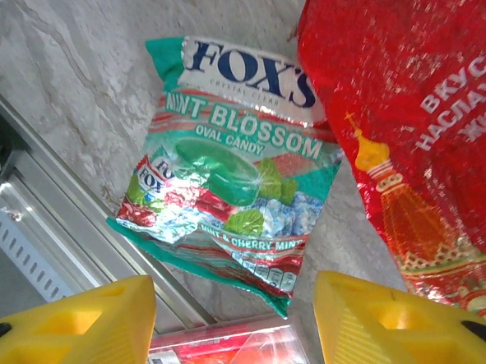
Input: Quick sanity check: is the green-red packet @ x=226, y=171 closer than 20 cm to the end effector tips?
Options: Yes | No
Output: Yes
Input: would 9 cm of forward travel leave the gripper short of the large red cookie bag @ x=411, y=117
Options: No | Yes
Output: No
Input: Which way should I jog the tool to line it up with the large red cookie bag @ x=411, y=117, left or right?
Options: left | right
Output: right
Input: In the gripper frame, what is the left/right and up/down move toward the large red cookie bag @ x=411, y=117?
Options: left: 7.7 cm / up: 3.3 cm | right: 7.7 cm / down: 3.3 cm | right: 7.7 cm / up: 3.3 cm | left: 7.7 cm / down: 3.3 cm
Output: right: 7.7 cm / up: 3.3 cm
